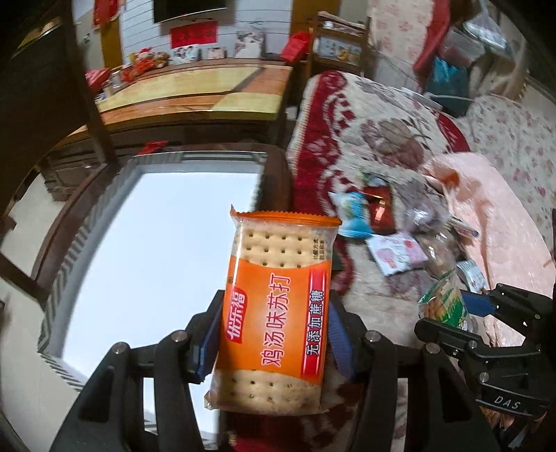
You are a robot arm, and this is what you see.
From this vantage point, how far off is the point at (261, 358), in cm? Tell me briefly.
The z-distance from the camera to the point at (261, 358) is 9.0cm.

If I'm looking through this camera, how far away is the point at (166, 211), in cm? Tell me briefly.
From where the picture was taken, the point at (166, 211) is about 25.3cm away.

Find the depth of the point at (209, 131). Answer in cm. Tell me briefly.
The point at (209, 131) sits 49.4cm from the camera.

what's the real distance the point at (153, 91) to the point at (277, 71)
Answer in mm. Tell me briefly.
The point at (153, 91) and the point at (277, 71) are 565mm apart.

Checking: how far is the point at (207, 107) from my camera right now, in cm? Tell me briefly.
Looking through the camera, the point at (207, 107) is about 44.0cm away.

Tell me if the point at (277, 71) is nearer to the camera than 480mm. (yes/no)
No

